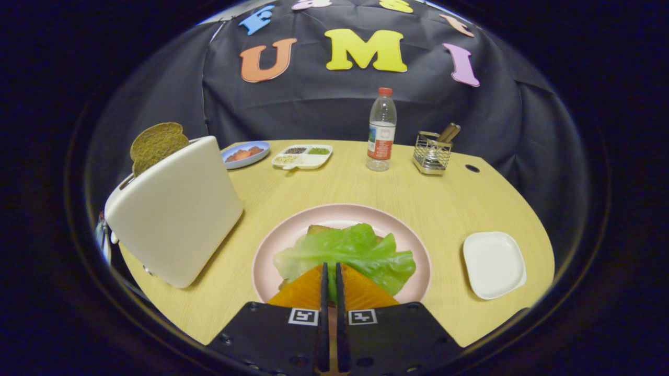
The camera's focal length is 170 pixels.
How far away does pixel <413, 133> sit from the point where this was shot? Reply in plain English. That's 0.674 m.
Find the real distance, not the image one, between the pink plate @ <286, 237> and the green lettuce leaf @ <350, 250>. Reply in plain English. ~0.098 m
farther from camera: the wooden table @ <418, 198> than pixel <431, 267>? yes
Pixel <275, 128> is how far from the camera? Reply in plain English. Roughly 0.711 m from the viewpoint.
Which of the divided white dish @ <303, 155> and the green lettuce leaf @ <350, 250> is the camera farther from? Reply in plain English. The divided white dish is farther.
How far does the pink plate @ <286, 237> lie from the point of view of this shot? Reply in plain English. I'd estimate 0.211 m.
